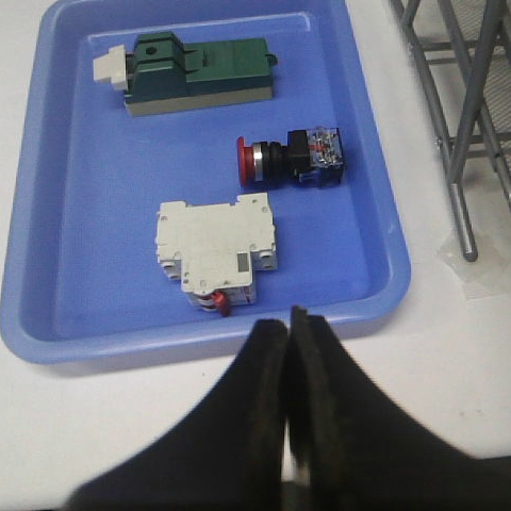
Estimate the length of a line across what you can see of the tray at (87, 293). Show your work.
Real span ≈ 26.4 cm
Opposite edges: (17, 181), (388, 181)
Span in pixels = 388 − 17 = 371 px
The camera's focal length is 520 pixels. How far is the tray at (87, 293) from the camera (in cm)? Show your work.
Distance = focal length × real span / span in pixels = 520 × 26.4 / 371 = 37.0 cm
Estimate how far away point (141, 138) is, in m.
0.425
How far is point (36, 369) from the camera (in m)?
0.344
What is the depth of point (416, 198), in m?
0.395
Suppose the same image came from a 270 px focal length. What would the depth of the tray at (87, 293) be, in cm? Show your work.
Distance = focal length × real span / span in pixels = 270 × 26.4 / 371 = 19.2 cm
